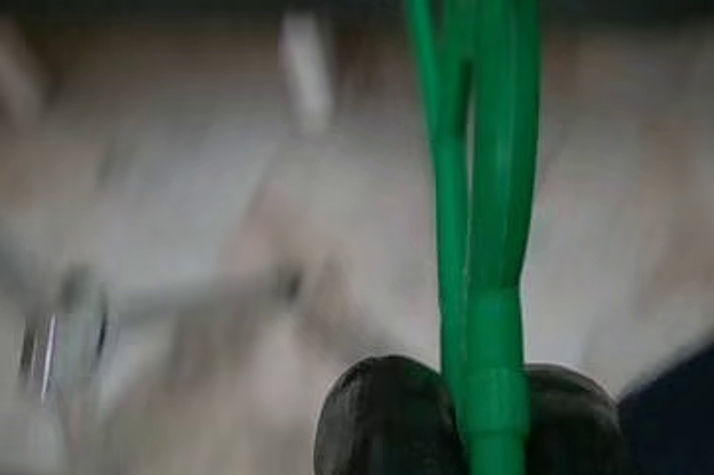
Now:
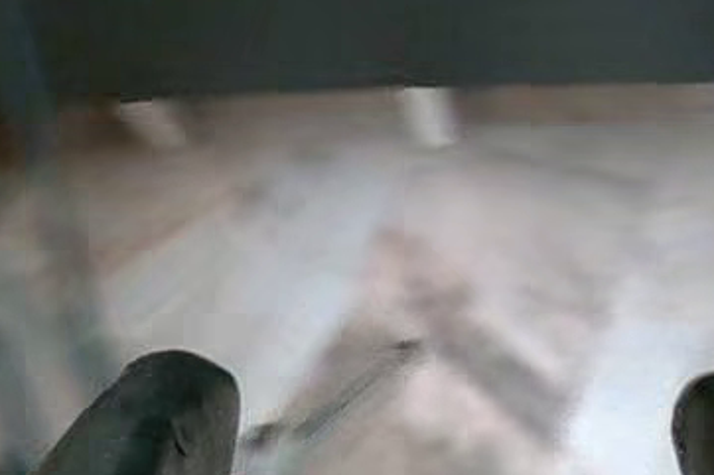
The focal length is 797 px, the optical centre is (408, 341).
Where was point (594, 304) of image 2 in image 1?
hidden
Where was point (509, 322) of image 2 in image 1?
[385, 304]
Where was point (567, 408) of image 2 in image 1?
hidden
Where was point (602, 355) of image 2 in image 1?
hidden
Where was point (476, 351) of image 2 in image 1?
[346, 334]
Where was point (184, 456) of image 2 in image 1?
on the gripper
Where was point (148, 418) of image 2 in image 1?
on the gripper
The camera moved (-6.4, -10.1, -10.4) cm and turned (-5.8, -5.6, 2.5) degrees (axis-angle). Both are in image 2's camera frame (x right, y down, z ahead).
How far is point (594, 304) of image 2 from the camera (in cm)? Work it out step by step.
In image 1: hidden, so can't triangulate
Estimated depth ≈ 91.3 cm
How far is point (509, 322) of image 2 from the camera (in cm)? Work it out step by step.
In image 1: (385, 304)
Lens distortion: small
With the camera's turn undone = (385, 304) rotated by (5.8, 5.6, -2.5) degrees = (460, 222)
Parallax in y = 222 - 322 = -100 px
Pixels from centre = 222 - 341 = -119 px
Depth = (focal length · move down - pixels from centre · move ahead) / parallax = (797 · (-10.1) - (-119) · (-10.4)) / (-100) = (-8049.7 - 1237.6) / (-100) = -9287.3 / (-100) = 92.9 cm
